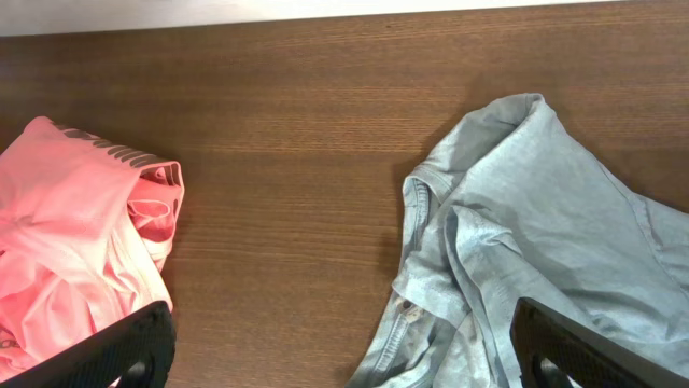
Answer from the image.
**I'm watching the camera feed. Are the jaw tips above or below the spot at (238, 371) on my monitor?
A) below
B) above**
B) above

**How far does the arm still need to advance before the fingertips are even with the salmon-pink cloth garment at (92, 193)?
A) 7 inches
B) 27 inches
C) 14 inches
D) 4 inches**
A) 7 inches

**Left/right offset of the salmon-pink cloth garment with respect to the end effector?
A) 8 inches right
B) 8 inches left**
B) 8 inches left

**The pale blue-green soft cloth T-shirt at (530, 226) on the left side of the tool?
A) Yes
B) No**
B) No

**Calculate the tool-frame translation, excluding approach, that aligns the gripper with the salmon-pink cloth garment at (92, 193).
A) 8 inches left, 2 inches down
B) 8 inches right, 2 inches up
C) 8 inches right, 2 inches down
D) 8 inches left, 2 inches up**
A) 8 inches left, 2 inches down

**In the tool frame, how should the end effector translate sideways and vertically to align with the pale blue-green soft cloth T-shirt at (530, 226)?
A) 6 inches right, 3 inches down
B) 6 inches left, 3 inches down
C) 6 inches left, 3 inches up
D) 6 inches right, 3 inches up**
A) 6 inches right, 3 inches down

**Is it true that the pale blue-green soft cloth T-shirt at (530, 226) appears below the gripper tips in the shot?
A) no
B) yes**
A) no

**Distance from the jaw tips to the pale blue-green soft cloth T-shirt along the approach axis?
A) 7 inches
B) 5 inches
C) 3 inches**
A) 7 inches

